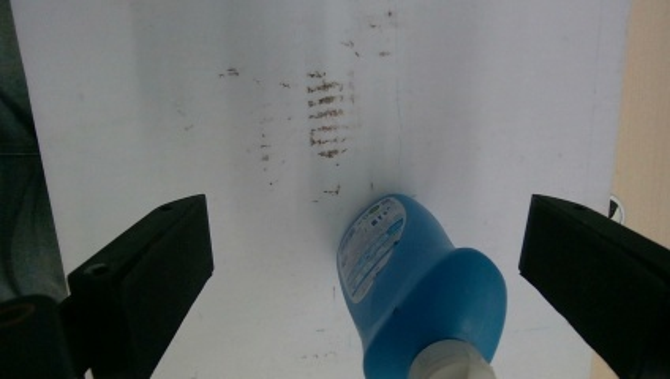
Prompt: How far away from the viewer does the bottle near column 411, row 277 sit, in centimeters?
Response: 17.0

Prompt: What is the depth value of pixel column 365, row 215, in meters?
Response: 0.290

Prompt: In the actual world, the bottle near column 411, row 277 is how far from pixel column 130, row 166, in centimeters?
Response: 25.0

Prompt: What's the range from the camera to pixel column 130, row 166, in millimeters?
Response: 289

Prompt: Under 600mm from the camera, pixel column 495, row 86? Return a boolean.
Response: true

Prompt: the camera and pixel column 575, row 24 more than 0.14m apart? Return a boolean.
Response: true

